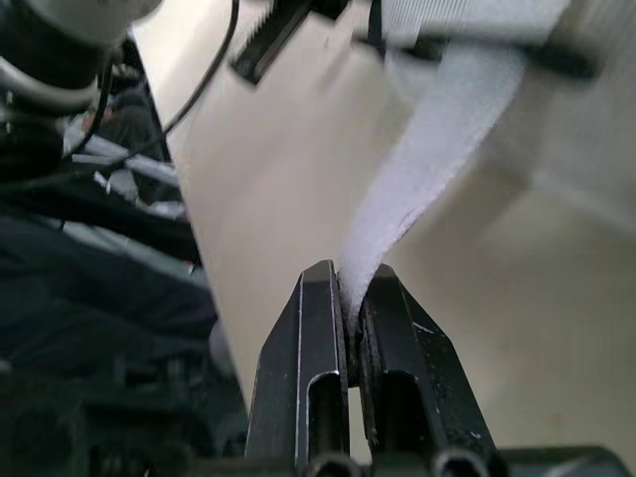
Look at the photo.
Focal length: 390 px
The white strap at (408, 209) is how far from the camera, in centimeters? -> 7.6 centimeters
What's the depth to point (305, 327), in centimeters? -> 7.0 centimeters
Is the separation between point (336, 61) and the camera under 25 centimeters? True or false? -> True
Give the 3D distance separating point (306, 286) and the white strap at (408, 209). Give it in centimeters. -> 2.5 centimeters
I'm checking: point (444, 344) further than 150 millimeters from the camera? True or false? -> False
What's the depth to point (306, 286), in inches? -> 3.1 inches
